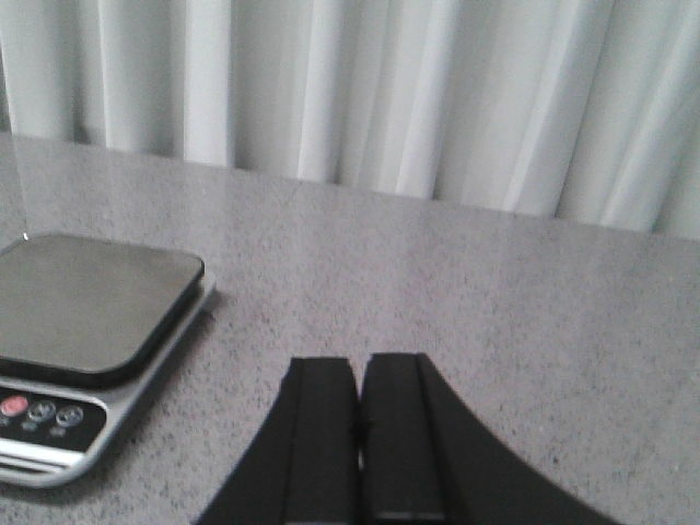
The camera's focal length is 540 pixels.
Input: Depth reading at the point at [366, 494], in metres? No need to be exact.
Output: 0.08
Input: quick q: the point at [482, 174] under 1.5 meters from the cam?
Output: Yes.
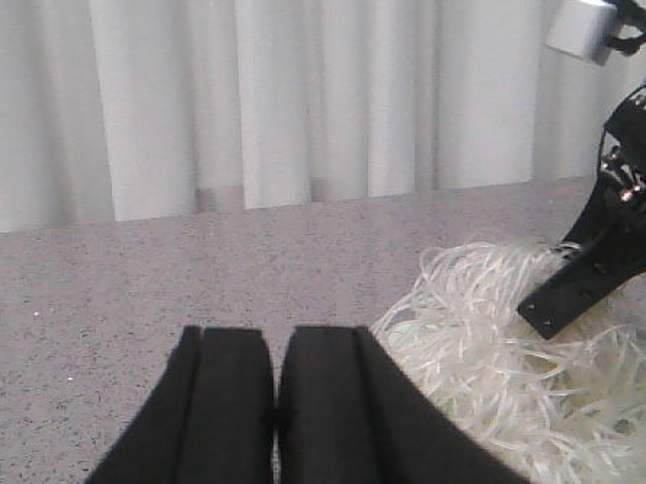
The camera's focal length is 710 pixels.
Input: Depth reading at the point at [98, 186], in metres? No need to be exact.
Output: 0.73
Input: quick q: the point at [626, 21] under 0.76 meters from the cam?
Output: Yes.
